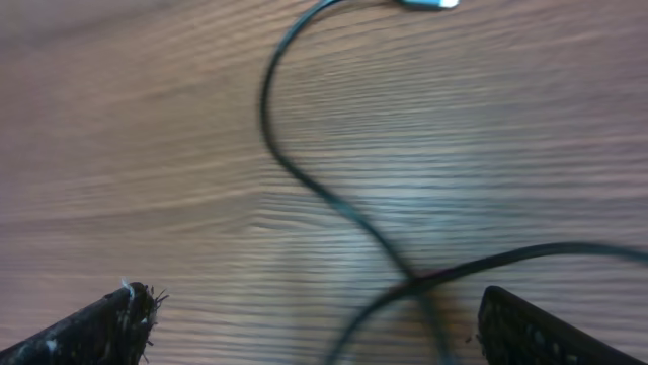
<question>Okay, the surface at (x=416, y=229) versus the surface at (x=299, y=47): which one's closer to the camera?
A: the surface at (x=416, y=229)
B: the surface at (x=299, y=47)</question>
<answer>A: the surface at (x=416, y=229)</answer>
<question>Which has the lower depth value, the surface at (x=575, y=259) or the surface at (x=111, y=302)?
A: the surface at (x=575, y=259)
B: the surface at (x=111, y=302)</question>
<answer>B: the surface at (x=111, y=302)</answer>
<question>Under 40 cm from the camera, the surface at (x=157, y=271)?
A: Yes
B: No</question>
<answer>A: Yes</answer>
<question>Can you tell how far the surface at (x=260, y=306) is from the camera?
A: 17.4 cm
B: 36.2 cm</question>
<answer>A: 17.4 cm</answer>
